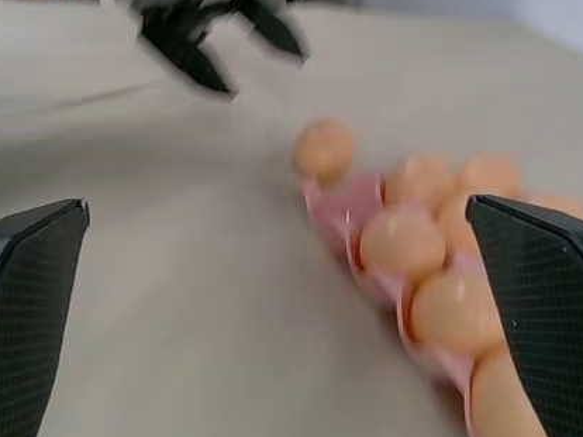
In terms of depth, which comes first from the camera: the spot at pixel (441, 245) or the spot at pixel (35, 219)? The spot at pixel (35, 219)
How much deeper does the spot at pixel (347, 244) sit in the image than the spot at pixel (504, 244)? ~19.4 centimetres
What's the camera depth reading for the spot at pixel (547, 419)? ~8.4 centimetres
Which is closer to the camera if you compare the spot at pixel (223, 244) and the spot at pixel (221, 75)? The spot at pixel (223, 244)
